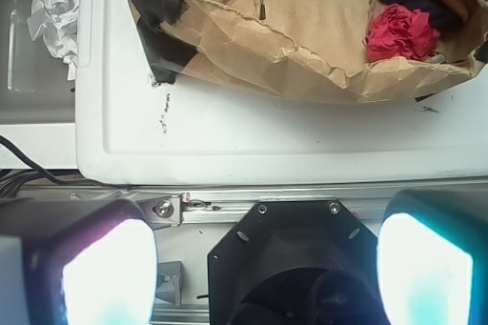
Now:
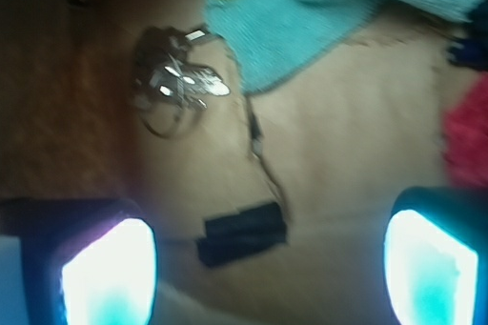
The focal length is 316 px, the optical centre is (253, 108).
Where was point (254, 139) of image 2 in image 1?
[260, 18]
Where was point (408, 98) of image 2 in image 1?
[353, 15]
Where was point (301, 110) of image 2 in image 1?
[292, 8]
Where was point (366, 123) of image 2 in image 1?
[328, 23]
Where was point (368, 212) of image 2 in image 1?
[319, 73]
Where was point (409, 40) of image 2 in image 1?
out of view
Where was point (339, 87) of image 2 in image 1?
[317, 0]
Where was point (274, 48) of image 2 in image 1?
out of view
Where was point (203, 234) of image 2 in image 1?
hidden
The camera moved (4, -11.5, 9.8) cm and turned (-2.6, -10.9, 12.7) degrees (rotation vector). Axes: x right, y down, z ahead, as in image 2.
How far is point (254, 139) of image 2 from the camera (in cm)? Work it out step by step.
Same point in image 1: (260, 18)
Lens distortion: small
Without the rotation = (260, 18) rotated by (2.6, 10.9, -12.7) degrees = (299, -5)
Parallax in y = -5 - 139 = -144 px
Pixels from centre = -5 - 108 = -113 px
Depth = (focal length · move down - pixels from centre · move ahead) / parallax = (316 · (-11.5) - (-113) · 9.8) / (-144) = (-3634 - (-1107.4)) / (-144) = -2526.6 / (-144) = 17.5 cm
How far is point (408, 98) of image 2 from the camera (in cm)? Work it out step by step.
Same point in image 1: (353, 15)
Lens distortion: small
Without the rotation = (353, 15) rotated by (2.6, 10.9, -12.7) degrees = (398, -37)
Parallax in y = -37 - 98 = -135 px
Pixels from centre = -37 - 108 = -145 px
Depth = (focal length · move down - pixels from centre · move ahead) / parallax = (316 · (-11.5) - (-145) · 9.8) / (-135) = (-3634 - (-1421)) / (-135) = -2213 / (-135) = 16.4 cm
